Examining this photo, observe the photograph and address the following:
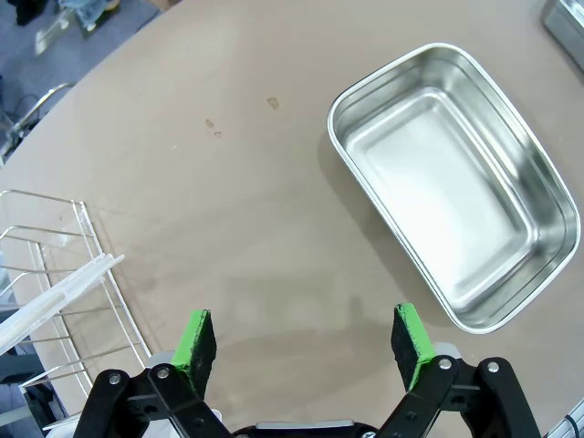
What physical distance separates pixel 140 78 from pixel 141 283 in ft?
0.67

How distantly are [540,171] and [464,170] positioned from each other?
6.4cm

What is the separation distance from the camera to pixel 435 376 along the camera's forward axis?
0.09 m

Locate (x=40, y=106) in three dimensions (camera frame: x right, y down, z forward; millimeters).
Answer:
(-1341, -616, 1318)

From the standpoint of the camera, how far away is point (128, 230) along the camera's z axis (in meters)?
0.27

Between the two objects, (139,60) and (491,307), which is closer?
(491,307)

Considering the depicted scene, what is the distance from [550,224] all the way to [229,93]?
290 mm

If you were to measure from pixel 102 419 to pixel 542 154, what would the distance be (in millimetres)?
269

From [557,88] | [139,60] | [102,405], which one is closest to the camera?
[102,405]

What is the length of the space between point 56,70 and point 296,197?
1.98 m

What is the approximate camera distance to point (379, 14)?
10.27 inches

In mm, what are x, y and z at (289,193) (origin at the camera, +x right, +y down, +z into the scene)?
(-2, -21, 254)

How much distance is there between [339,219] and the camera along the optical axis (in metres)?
0.25

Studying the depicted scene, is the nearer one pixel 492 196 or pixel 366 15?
pixel 492 196

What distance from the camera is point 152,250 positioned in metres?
0.27

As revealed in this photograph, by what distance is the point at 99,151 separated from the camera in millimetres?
289

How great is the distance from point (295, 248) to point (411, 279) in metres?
0.09

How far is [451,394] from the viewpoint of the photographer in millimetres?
85

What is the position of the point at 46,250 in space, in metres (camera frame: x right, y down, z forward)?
(-0.268, 0.031, 0.289)

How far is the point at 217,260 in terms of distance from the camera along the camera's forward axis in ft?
0.84

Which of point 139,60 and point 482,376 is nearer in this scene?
point 482,376

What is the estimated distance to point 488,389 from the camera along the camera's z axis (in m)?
0.08

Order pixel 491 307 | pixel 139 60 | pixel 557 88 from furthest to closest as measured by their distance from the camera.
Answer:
pixel 139 60
pixel 557 88
pixel 491 307
